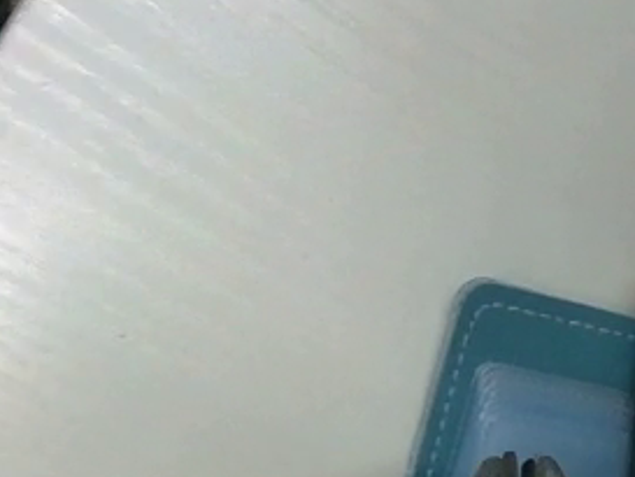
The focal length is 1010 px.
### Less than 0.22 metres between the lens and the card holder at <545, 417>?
Yes.

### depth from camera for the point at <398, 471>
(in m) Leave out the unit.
0.173

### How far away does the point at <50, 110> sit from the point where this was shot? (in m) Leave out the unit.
0.162

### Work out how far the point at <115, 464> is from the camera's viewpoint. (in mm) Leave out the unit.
166

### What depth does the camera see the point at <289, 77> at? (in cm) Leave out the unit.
16.6

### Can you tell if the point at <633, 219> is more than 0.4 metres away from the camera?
No.

